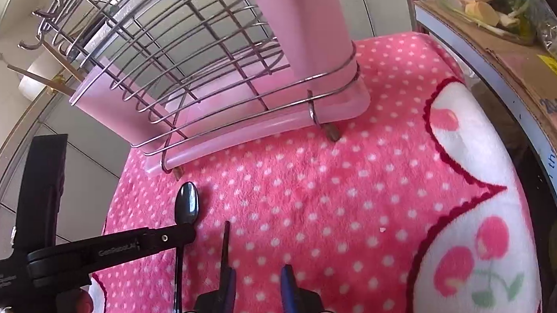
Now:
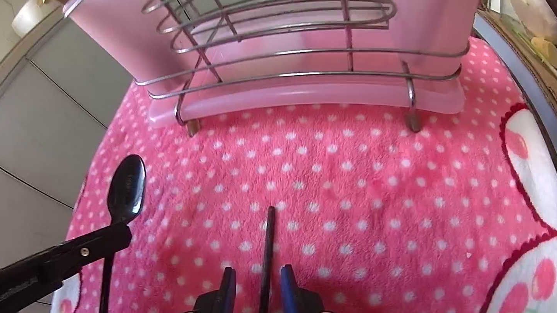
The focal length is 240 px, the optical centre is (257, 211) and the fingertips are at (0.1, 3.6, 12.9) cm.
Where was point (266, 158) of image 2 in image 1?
[224, 188]
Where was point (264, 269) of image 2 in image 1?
[221, 264]
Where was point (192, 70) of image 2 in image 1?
[168, 132]
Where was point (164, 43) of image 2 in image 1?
[144, 117]
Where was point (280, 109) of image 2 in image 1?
[234, 149]
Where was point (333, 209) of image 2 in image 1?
[266, 215]
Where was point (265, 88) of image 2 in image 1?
[218, 136]
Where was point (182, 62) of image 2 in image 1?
[160, 128]
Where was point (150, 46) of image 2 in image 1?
[136, 119]
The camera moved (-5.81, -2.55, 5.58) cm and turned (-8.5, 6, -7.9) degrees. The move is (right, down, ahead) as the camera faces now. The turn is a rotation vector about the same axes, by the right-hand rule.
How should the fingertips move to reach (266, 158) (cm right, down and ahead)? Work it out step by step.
Match in image 1: (224, 188)
Lens distortion: small
Corrected for the turn = (224, 188) rotated by (8.5, -6, 7.9) degrees = (203, 144)
Disparity in x = 203 − 266 = -63 px
Pixels from centre = 203 − 257 = -54 px
Depth = (focal length × move right − pixels from centre × move ahead) ÷ disparity = (240 × (-5.81) − (-54) × 5.58) ÷ (-63) = (-1394.4 − (-301.32)) ÷ (-63) = -1093.08 ÷ (-63) = 17.4 cm
Right of the camera = (x − centre x) × depth ÷ focal length = (266 − 257) × 17.4 ÷ 240 = 0.7 cm
Down from the camera = (y − centre y) × depth ÷ focal length = (158 − 211) × 17.4 ÷ 240 = -3.8 cm
Offset = (right, down, depth) − fingertips = (0.7, -3.8, 17.4) − (0.1, 3.6, 12.9) = (0.6, -7.4, 4.5) cm
Between the fingers? no
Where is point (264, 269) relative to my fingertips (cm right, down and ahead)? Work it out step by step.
Match in image 1: (221, 264)
Lens distortion: small
Corrected for the turn = (221, 264) rotated by (8.5, -6, 7.9) degrees = (191, 221)
Disparity in x = 191 − 264 = -73 px
Pixels from centre = 191 − 257 = -66 px
Depth = (focal length × move right − pixels from centre × move ahead) ÷ disparity = (240 × (-5.81) − (-66) × 5.58) ÷ (-73) = (-1394.4 − (-368.28)) ÷ (-73) = -1026.12 ÷ (-73) = 14.1 cm
Right of the camera = (x − centre x) × depth ÷ focal length = (264 − 257) × 14.1 ÷ 240 = 0.4 cm
Down from the camera = (y − centre y) × depth ÷ focal length = (269 − 211) × 14.1 ÷ 240 = 3.4 cm
Offset = (right, down, depth) − fingertips = (0.4, 3.4, 14.1) − (0.1, 3.6, 12.9) = (0.3, -0.2, 1.2) cm
Between the fingers? maybe
